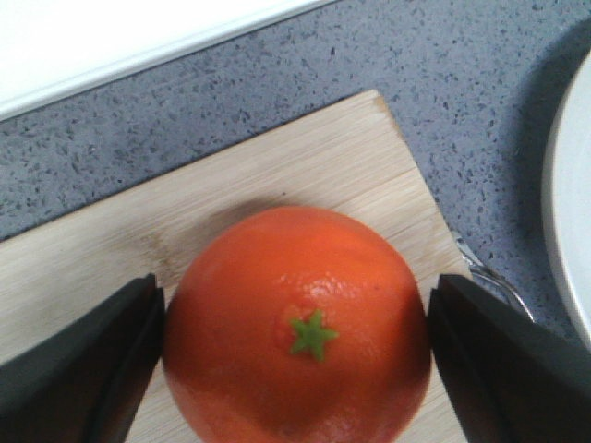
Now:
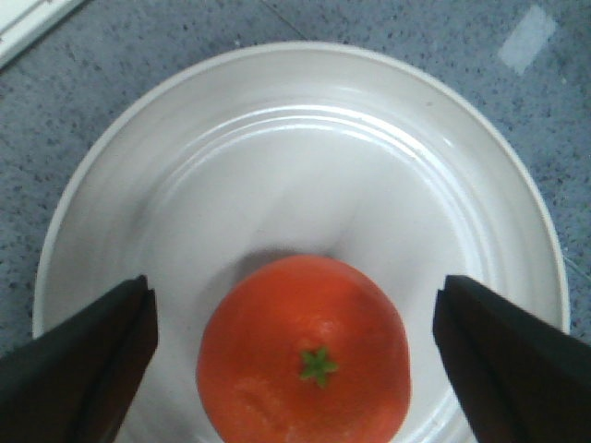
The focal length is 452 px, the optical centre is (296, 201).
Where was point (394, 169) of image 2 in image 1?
out of view
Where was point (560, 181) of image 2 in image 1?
out of view
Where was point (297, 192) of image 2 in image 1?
out of view
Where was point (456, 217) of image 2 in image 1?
out of view
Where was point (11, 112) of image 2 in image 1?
out of view
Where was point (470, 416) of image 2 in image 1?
on the gripper
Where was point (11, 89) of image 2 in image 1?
out of view
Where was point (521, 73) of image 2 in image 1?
out of view
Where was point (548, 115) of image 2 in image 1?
out of view
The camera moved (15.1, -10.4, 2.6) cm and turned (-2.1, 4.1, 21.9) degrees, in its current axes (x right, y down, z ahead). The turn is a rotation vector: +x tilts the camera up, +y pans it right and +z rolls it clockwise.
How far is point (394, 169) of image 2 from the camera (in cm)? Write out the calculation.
In image 1: out of view, so can't triangulate
Depth by eye ≈ 20.8 cm
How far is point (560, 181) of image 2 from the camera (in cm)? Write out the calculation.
In image 1: out of view, so can't triangulate
Depth by eye ≈ 22.5 cm
